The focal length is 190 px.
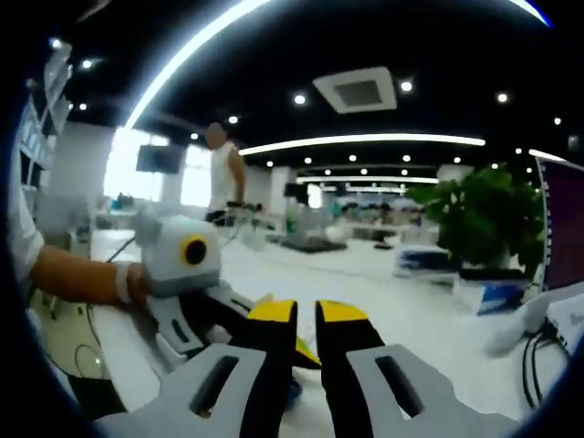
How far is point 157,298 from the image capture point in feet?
0.366

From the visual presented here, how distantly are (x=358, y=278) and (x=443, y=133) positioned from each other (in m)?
4.230

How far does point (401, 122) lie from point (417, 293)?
3.884 metres

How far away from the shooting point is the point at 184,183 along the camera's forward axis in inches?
160.19

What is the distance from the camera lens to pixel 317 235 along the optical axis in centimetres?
93.9

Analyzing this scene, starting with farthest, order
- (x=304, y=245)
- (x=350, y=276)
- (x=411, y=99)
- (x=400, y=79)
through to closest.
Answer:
(x=411, y=99) → (x=400, y=79) → (x=304, y=245) → (x=350, y=276)

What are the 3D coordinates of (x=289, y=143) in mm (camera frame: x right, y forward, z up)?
(-316, 4550, 1697)

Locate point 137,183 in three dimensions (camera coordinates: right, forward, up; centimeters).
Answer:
(-339.6, 287.2, 59.5)

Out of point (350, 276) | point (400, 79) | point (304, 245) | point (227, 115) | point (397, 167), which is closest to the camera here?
point (350, 276)

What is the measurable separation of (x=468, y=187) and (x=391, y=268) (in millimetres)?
312

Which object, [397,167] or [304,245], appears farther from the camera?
[397,167]

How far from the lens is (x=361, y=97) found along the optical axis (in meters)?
2.385

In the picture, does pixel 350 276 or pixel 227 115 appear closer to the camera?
pixel 350 276

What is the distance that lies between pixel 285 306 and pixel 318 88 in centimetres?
286.4

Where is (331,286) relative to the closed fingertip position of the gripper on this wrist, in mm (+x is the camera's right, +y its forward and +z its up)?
(47, 241, -94)

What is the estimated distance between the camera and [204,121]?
142.82 inches

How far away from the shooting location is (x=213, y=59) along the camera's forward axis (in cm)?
181.3

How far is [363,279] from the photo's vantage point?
0.416m

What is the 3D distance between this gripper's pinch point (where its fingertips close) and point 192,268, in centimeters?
10.0

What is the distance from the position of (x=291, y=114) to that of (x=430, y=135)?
2886mm

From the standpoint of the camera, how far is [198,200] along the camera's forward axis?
4.372 metres

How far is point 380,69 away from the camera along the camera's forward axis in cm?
171.5

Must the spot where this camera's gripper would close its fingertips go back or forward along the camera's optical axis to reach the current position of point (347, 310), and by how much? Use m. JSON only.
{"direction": "back", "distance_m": 0.034}

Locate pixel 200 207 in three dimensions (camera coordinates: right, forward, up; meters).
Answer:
(-2.571, 4.396, 0.131)

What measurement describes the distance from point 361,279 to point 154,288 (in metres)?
0.408

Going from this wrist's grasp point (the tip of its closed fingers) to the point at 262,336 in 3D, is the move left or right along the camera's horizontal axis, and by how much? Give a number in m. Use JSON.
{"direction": "left", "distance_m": 0.027}

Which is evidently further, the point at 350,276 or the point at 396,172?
the point at 396,172
